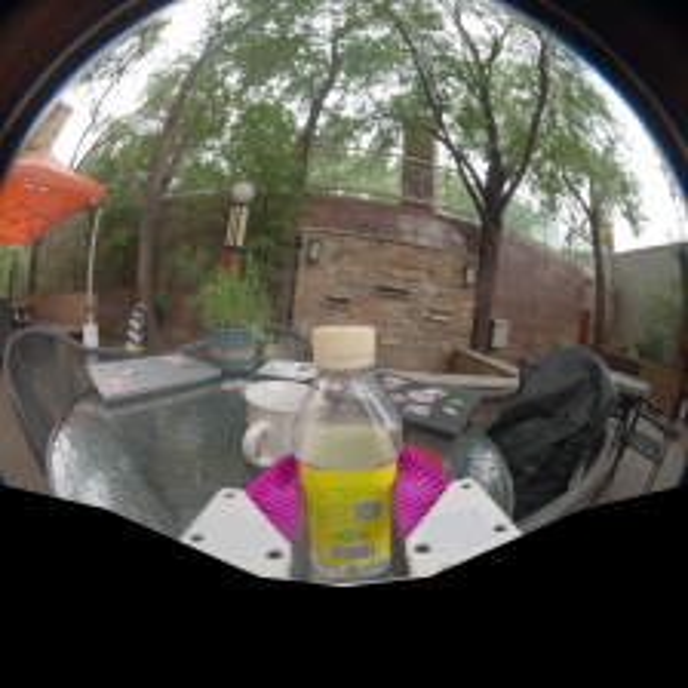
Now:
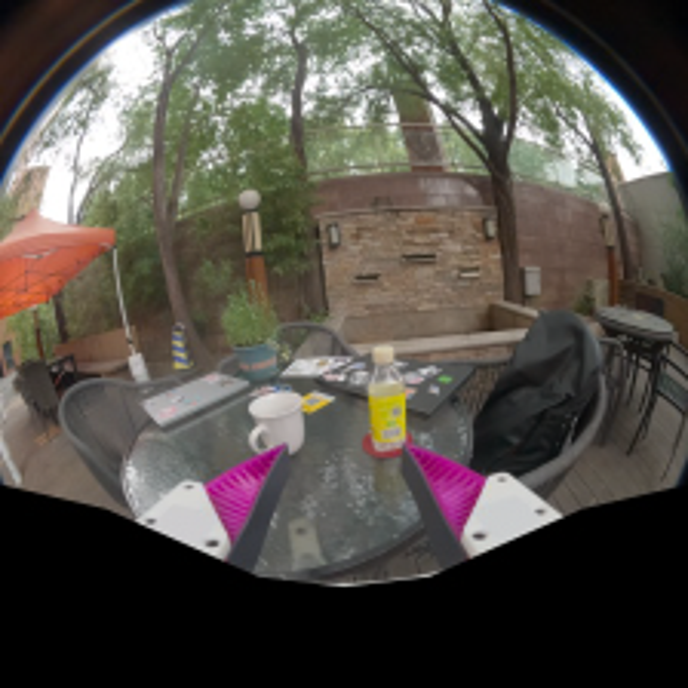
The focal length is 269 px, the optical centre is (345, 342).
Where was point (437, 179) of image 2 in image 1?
[428, 219]
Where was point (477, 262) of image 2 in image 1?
[450, 307]
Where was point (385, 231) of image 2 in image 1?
[366, 258]
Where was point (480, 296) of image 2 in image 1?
[446, 340]
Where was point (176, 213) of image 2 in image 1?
[166, 191]
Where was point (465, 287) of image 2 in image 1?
[433, 328]
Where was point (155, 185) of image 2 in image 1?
[156, 156]
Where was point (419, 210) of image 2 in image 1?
[404, 244]
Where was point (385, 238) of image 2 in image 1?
[364, 265]
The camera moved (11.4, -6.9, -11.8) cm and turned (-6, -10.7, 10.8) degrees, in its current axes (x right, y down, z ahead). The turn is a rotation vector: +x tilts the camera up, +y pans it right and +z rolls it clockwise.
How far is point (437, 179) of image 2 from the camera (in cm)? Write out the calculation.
Same point in image 1: (428, 219)
Lens distortion: too large to triangulate
Depth by eye ≈ 306.9 cm
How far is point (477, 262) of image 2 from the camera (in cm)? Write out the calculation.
Same point in image 1: (450, 307)
Lens distortion: too large to triangulate
Depth by eye ≈ 332.5 cm
